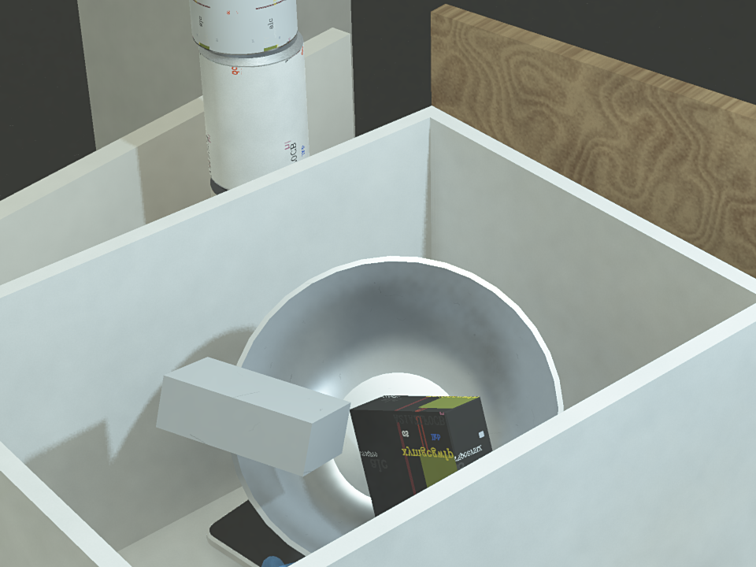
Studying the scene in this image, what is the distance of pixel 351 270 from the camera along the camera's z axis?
1.033 m

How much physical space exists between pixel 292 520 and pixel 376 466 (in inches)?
2.25

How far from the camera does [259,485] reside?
3.285ft

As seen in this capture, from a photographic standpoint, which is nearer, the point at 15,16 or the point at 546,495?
the point at 546,495

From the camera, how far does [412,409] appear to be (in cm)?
96.1

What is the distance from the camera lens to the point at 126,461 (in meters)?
1.100

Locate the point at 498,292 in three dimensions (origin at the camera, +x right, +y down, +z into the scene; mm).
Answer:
(70, 5, 1022)

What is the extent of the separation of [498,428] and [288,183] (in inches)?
7.85

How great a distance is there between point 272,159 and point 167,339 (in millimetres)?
229

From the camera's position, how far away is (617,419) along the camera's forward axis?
0.900 m

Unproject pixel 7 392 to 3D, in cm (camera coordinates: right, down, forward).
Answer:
(-21.2, 6.2, 101.5)

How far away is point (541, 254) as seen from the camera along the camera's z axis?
43.60 inches

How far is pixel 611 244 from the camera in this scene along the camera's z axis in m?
1.050

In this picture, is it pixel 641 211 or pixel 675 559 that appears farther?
pixel 641 211

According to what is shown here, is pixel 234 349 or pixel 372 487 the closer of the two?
pixel 372 487

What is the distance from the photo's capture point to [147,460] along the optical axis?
1.111 m

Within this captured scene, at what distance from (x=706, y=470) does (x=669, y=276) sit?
11.5cm
